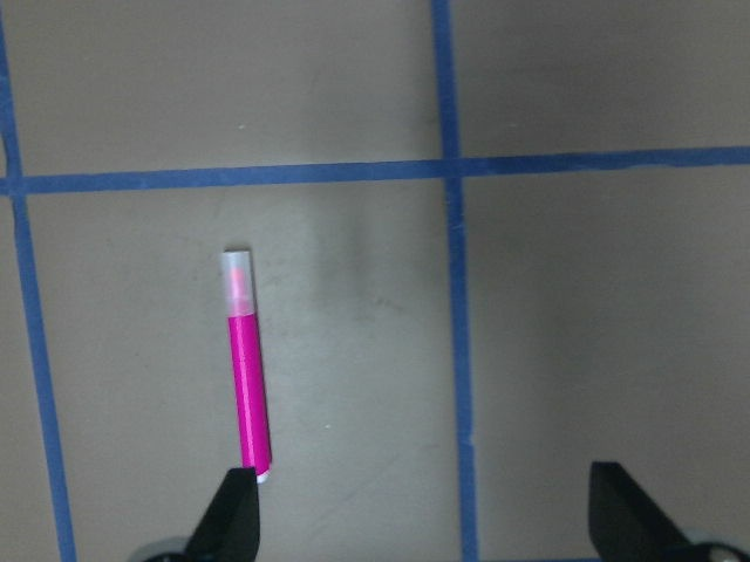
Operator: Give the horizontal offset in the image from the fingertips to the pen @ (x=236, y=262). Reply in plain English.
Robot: Probably 9.2 centimeters to the left.
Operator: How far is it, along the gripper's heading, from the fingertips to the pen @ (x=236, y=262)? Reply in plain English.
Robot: About 14.6 centimeters along the axis.
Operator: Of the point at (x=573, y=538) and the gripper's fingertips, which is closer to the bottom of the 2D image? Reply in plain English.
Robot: The point at (x=573, y=538) is nearer the bottom of the 2D image than the gripper's fingertips.
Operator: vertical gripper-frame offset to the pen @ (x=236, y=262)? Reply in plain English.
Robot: Looks like 5.2 centimeters up.
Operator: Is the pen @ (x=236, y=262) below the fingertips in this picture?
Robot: No.
